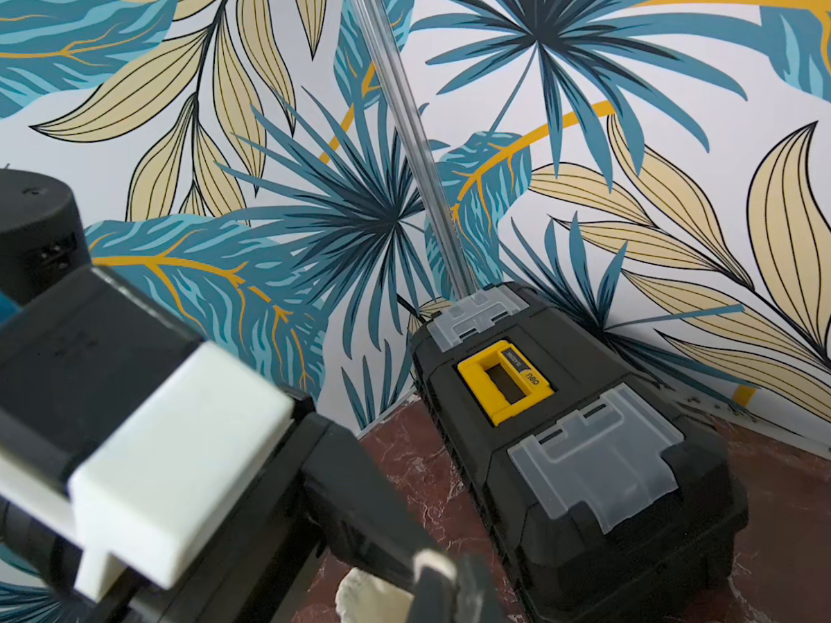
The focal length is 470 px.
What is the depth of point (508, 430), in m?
0.458
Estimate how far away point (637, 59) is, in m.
0.495
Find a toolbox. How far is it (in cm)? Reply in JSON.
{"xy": [608, 496], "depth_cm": 36.6}
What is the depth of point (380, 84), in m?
0.783
